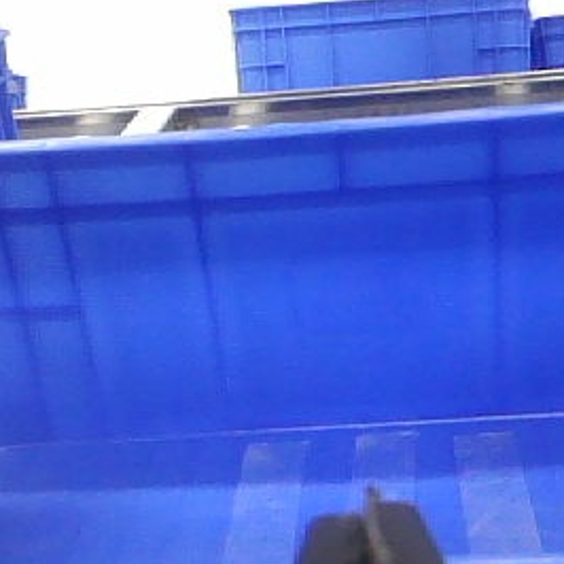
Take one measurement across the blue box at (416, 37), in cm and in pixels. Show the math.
Real size: about 41.6 cm
Endpoints: (236, 52), (528, 28)
Size in pixels = sqrt((528 - 236)^2 + (52 - 28)^2) = 293 px
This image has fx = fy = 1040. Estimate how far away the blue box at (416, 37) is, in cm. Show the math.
Depth = focal length * real size / size in pixels = 1040 * 41.6 / 293 = 147.7 cm
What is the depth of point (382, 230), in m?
0.485
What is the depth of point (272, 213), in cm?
48.3
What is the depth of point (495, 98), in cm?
113.4
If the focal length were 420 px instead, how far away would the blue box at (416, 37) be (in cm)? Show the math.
Depth = focal length * real size / size in pixels = 420 * 41.6 / 293 = 59.6 cm
